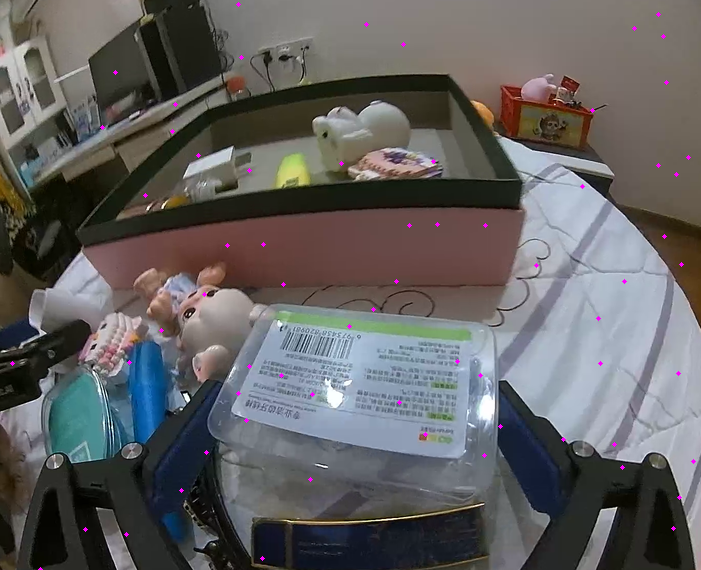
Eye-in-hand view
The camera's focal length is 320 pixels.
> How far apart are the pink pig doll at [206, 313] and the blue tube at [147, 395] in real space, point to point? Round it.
It comes to 5 cm.
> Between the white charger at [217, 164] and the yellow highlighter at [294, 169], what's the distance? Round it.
The distance is about 9 cm.
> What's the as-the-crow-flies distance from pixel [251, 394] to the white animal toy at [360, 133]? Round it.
I'd say 18 cm.
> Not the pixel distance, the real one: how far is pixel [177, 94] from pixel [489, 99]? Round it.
Somewhere around 121 cm.
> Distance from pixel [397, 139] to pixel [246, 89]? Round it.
They're about 126 cm apart.
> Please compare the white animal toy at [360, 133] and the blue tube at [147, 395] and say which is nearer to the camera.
The blue tube is nearer.
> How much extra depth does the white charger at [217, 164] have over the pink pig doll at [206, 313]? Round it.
The white charger at [217, 164] is 13 cm farther back.
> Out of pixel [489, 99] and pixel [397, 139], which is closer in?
Pixel [397, 139] is the nearer one.
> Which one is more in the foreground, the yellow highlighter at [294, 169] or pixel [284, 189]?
Pixel [284, 189] is nearer.
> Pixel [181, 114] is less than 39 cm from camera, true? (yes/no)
no
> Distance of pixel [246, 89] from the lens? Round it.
Its depth is about 112 cm.
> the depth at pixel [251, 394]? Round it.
It's roughly 9 cm from the lens.
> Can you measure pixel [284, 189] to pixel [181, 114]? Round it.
It comes to 109 cm.
